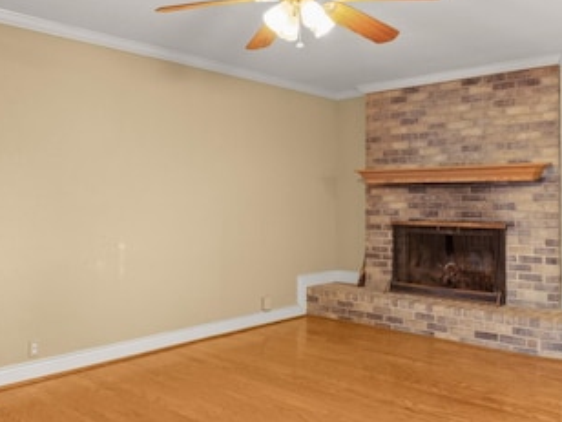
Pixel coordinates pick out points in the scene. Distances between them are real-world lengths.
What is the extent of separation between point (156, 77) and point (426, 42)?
88.1 inches

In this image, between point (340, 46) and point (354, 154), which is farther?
point (354, 154)

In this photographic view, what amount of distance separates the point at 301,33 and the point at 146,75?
1335 mm

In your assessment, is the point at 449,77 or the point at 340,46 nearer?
the point at 340,46

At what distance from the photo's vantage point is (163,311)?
15.1 feet

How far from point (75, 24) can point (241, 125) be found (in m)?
1.88

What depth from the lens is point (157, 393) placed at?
3.60 metres

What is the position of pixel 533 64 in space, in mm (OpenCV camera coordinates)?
(2263, -1318, 4901)

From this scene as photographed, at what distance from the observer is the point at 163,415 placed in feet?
10.6

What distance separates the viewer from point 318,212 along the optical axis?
20.5 feet

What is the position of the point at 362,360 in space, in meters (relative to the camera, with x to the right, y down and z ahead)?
(0.63, 1.17, 4.37)

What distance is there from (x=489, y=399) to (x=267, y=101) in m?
3.40

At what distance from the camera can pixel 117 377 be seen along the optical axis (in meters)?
3.91

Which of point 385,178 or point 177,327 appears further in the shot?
point 385,178

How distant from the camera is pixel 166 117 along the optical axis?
461 centimetres

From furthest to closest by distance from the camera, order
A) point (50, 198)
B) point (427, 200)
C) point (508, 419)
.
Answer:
1. point (427, 200)
2. point (50, 198)
3. point (508, 419)

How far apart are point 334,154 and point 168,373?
3403 mm

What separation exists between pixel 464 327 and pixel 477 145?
5.67 ft

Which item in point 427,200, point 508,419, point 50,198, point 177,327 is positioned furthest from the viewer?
point 427,200

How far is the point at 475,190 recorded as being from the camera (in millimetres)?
5332

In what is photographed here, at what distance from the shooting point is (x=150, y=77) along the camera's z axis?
4.48m

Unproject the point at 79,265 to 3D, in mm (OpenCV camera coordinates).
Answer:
(-1502, 401, 4033)

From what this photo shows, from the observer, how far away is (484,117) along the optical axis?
5.24 metres
